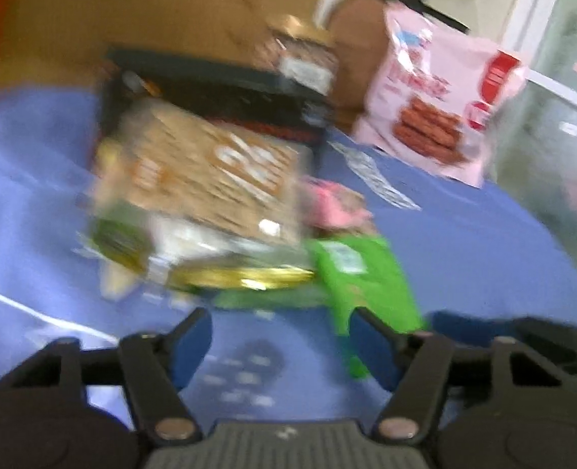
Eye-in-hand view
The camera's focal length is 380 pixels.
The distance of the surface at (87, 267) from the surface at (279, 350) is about 10.9cm.
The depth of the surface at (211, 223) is 16.9cm.
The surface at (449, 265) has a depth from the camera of 31.2cm.
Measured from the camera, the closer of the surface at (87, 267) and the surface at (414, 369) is the surface at (414, 369).
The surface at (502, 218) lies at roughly 46.4cm from the camera.
